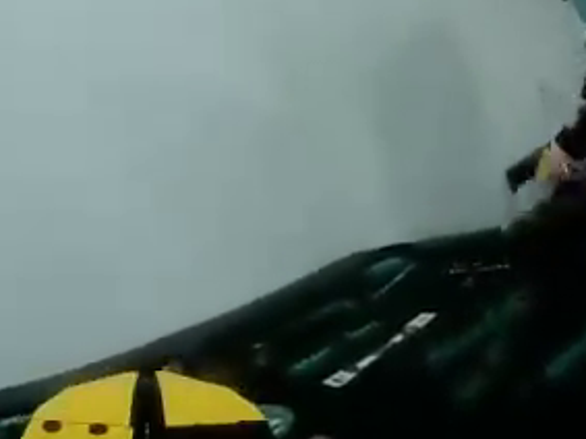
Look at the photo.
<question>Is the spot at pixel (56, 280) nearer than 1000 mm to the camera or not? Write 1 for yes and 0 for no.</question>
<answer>1</answer>
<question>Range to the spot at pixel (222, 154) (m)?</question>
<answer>0.732 m</answer>
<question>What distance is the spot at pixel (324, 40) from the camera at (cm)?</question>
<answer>90.3 cm</answer>
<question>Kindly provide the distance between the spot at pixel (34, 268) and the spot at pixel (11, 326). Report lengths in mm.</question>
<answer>93 mm</answer>
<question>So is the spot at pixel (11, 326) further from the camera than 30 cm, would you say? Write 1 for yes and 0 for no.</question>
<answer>1</answer>
